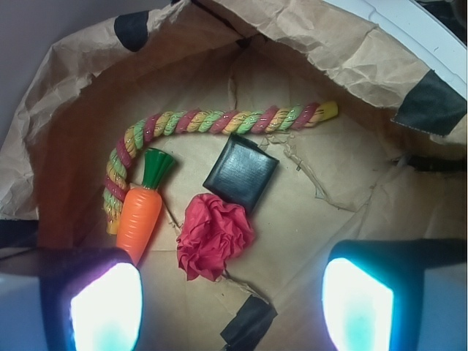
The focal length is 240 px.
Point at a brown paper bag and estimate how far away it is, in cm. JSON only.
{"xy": [351, 58], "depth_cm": 9.2}
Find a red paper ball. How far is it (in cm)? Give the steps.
Location: (214, 235)
Edge pixels: (203, 277), (226, 202)
Size in pixels = sqrt((226 - 203)**2 + (277 - 202)**2) = 78 px
Physical size ~ 5.2 cm
Depth = focal length * physical size / size in pixels = 240 * 5.2 / 78 = 16.0 cm
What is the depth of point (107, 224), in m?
0.213
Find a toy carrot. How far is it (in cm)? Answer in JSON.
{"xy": [138, 216], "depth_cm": 18.9}
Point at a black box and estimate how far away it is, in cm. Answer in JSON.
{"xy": [241, 171], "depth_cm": 17.8}
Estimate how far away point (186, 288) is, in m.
0.199
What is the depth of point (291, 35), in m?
0.092
